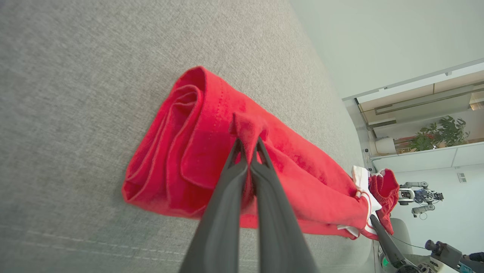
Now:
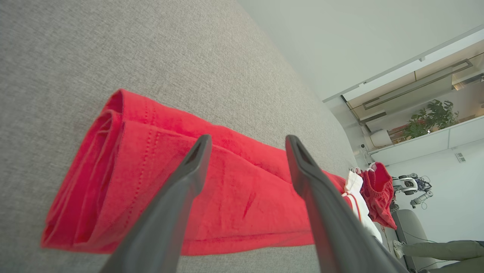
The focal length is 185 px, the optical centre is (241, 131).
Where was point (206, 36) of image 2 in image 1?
[258, 21]
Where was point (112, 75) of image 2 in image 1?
[183, 50]
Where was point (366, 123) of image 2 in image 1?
[374, 129]
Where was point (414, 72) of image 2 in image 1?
[433, 85]
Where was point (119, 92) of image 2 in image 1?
[199, 69]
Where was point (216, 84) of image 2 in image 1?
[264, 71]
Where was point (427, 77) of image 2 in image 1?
[445, 91]
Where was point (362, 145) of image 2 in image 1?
[366, 150]
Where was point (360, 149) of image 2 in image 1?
[364, 153]
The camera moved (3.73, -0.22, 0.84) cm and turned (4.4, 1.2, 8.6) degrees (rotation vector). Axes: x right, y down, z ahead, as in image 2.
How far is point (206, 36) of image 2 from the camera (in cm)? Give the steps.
In image 1: (258, 21)
Lens distortion: small
Corrected for the turn = (258, 21) rotated by (-4.4, -1.2, -8.6) degrees = (239, 39)
Shift in x = 239 − 206 = 33 px
Pixels from centre = 239 − 241 = -2 px
Depth = (focal length × move right − pixels from centre × move ahead) / shift = (185 × 3.73 − (-2) × 0.84) / 33 = (690.05 − (-1.68)) / 33 = 691.73 / 33 = 21.0 cm
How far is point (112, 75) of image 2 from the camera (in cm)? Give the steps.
In image 1: (183, 50)
Lens distortion: small
Corrected for the turn = (183, 50) rotated by (-4.4, -1.2, -8.6) degrees = (170, 75)
Shift in x = 170 − 112 = 58 px
Pixels from centre = 170 − 241 = -71 px
Depth = (focal length × move right − pixels from centre × move ahead) / shift = (185 × 3.73 − (-71) × 0.84) / 58 = (690.05 − (-59.64)) / 58 = 749.69 / 58 = 12.9 cm
